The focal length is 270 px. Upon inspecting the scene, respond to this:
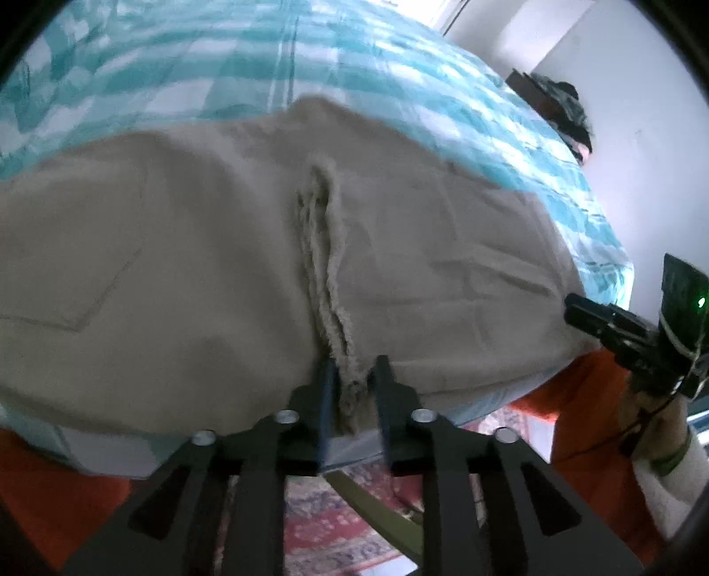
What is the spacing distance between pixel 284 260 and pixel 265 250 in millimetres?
13

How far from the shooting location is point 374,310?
0.158 metres

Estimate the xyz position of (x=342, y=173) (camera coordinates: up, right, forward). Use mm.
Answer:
(91, -7, 197)

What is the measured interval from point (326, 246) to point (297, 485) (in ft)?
1.880

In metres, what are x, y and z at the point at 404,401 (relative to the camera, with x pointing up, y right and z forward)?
(-0.040, 0.019, 0.093)

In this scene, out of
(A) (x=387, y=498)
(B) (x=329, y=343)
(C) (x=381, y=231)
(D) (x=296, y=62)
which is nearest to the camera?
(B) (x=329, y=343)

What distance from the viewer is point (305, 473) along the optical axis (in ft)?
0.225

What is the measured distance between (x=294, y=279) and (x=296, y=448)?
0.323 feet

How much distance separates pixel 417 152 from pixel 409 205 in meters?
0.083

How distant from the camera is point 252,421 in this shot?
11.6 centimetres

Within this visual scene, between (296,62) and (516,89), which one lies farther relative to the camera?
(516,89)

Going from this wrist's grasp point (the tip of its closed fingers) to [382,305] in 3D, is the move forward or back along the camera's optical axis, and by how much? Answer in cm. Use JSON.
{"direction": "forward", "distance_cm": 2.9}

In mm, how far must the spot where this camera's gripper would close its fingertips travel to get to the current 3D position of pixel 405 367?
37

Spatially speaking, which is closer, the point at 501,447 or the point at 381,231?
the point at 501,447

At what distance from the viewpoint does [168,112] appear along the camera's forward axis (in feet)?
0.627

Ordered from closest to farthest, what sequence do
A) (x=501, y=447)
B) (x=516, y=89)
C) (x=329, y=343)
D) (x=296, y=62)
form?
(x=501, y=447) → (x=329, y=343) → (x=296, y=62) → (x=516, y=89)

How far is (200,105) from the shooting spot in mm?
207

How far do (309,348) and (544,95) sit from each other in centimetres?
217.7

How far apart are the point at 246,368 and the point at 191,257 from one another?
0.071 meters

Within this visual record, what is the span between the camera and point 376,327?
0.508ft

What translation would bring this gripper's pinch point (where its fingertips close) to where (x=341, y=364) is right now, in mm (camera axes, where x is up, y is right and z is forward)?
(-3, -5, 7)

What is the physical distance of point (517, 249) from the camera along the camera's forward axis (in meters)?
0.214

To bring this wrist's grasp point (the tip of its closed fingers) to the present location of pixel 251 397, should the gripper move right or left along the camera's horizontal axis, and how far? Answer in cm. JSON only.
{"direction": "left", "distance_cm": 4.9}

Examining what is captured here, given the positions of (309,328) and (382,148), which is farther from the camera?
(382,148)

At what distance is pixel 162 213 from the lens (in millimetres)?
136

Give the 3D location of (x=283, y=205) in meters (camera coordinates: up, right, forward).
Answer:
(0.058, -0.046, 0.173)

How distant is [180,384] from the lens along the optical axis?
107mm
